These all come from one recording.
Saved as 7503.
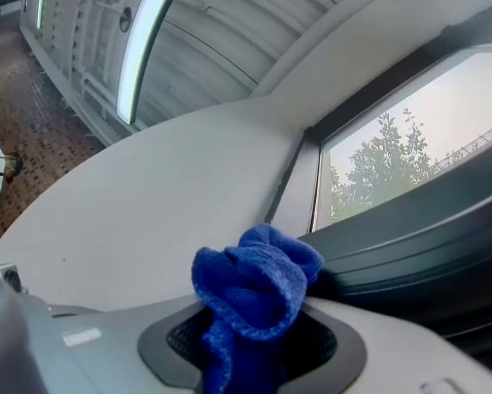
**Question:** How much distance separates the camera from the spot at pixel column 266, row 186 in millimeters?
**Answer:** Around 357 mm

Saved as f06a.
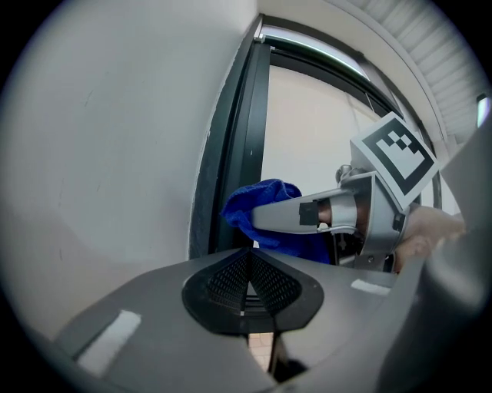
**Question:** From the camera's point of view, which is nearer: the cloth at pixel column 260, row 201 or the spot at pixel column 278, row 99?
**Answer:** The cloth at pixel column 260, row 201

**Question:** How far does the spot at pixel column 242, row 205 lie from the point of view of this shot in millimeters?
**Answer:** Around 131 mm

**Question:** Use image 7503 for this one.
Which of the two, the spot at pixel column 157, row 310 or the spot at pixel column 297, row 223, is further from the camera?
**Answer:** The spot at pixel column 297, row 223

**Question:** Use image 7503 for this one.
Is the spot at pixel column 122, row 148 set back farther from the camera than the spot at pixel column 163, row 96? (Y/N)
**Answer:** N

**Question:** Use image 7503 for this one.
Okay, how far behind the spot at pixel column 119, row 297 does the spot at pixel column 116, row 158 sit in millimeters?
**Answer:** Around 69 mm

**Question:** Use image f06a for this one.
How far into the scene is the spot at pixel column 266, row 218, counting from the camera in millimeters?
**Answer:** Around 112 mm

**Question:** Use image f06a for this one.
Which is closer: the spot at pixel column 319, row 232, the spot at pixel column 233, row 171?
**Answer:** The spot at pixel column 319, row 232

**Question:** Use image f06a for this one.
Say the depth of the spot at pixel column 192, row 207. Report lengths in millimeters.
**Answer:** Around 162 mm

